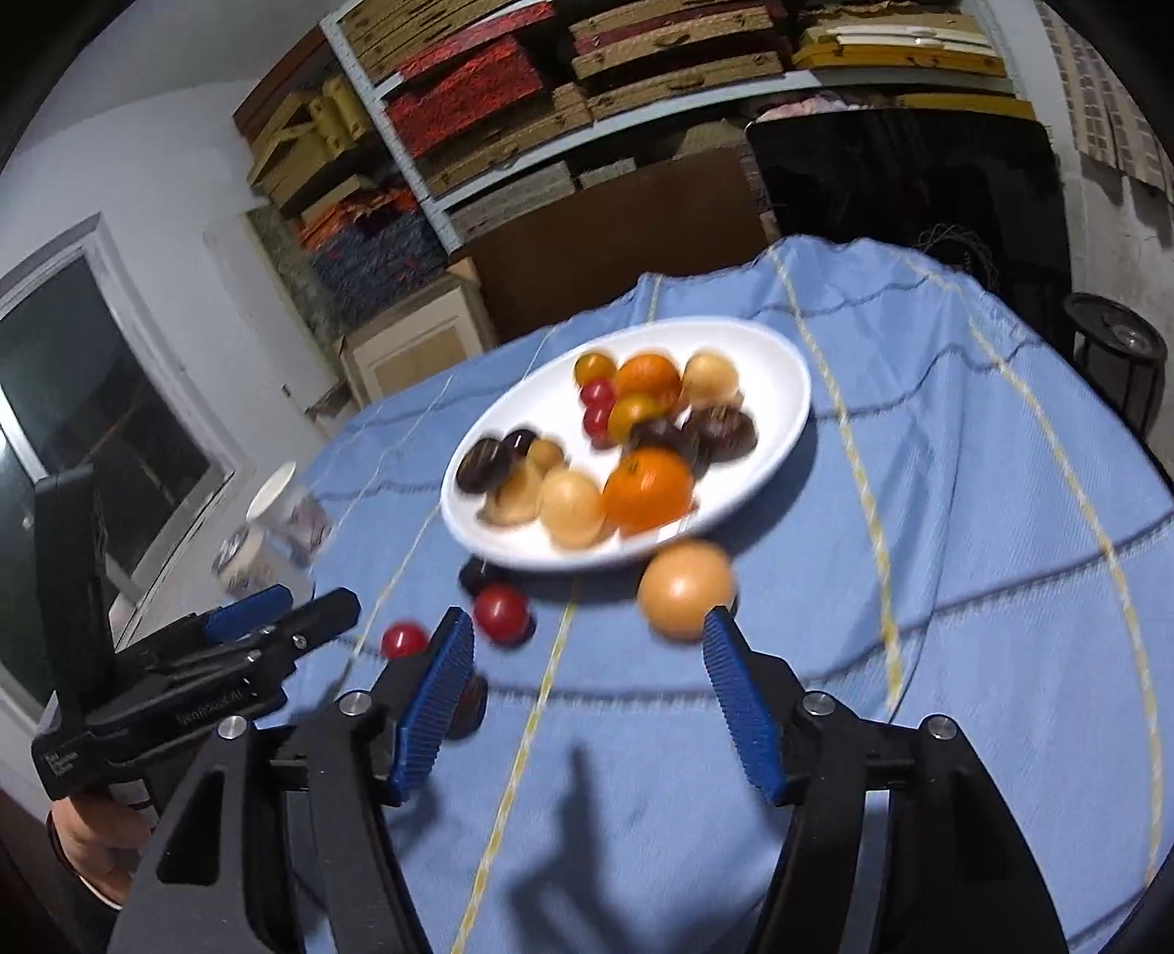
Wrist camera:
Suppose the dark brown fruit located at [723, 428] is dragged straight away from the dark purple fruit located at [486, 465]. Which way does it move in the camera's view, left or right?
right
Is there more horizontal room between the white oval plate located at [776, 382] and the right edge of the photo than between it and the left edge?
no
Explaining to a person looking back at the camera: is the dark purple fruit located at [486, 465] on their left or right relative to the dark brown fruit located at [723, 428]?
right
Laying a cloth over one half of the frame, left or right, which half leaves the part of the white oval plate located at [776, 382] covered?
right
